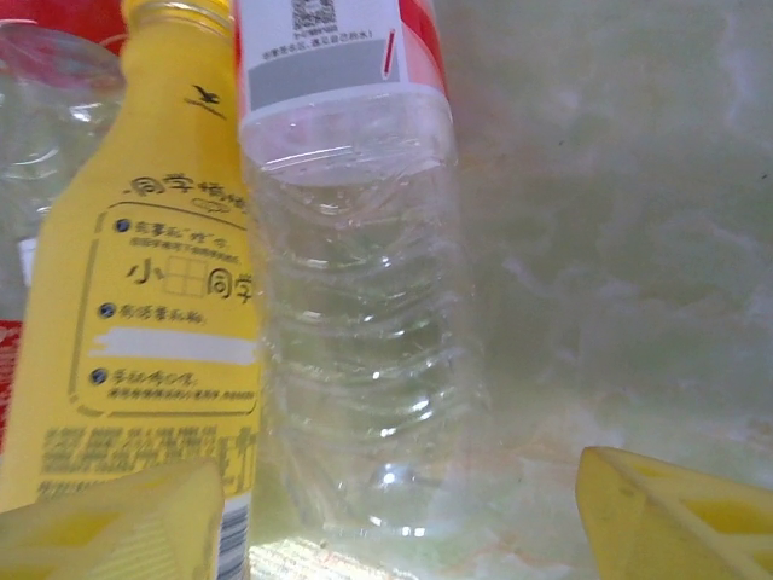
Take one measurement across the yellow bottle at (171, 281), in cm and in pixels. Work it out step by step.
True size ≈ 5.6 cm
Edge pixels: (34, 266), (251, 291)
Apparent size = √((251 − 34)² + (291 − 266)²) = 218 px
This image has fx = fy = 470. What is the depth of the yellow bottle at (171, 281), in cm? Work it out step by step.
Distance from the camera = focal length × true size ÷ apparent size = 470 × 5.6 ÷ 218 = 12.1 cm
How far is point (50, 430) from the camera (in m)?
0.109
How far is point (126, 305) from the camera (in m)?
0.116
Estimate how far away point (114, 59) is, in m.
0.171
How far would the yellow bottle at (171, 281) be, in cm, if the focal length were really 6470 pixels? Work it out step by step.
Distance from the camera = focal length × true size ÷ apparent size = 6470 × 5.6 ÷ 218 = 166.2 cm
